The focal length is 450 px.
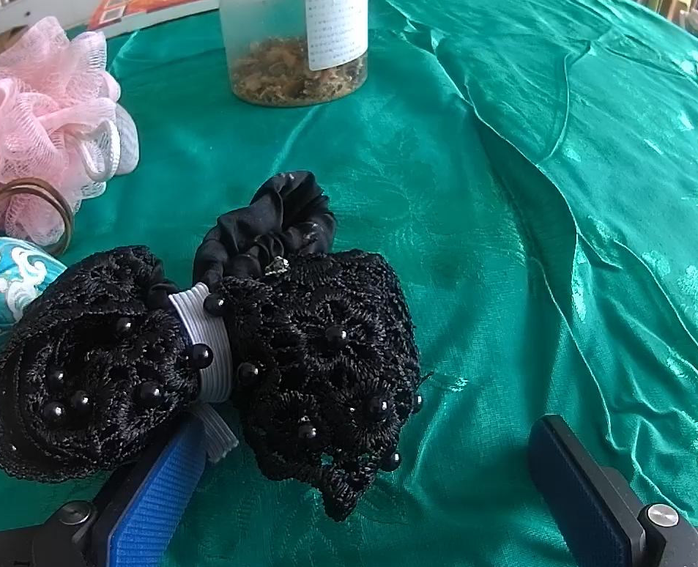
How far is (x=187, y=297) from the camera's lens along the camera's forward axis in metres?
0.10

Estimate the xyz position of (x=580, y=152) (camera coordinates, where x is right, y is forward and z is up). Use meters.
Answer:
(0.114, 0.196, 0.066)

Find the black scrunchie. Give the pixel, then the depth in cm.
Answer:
(266,231), 12.4 cm

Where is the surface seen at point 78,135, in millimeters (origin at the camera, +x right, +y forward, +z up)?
(-104, 145, 57)

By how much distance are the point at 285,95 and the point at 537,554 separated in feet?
0.74

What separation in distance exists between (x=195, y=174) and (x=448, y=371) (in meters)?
0.14

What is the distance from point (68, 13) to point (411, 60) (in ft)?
9.42

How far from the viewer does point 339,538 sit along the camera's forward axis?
0.10 meters

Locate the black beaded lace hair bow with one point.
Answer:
[200, 370]

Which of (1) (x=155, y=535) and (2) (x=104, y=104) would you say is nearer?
(1) (x=155, y=535)

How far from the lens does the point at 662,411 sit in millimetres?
110

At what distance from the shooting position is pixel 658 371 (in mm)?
119

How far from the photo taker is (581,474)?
78 millimetres

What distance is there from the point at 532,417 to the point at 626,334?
0.05 m

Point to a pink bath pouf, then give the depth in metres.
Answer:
[39, 113], 0.133 metres

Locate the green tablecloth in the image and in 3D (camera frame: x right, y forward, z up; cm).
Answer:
(625,223), at (11.6, 16.4, 2.6)

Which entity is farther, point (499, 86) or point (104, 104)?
point (499, 86)

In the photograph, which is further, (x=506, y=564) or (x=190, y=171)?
(x=190, y=171)

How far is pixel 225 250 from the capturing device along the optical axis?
115mm

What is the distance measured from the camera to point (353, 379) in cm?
9.2

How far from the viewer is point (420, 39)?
285mm
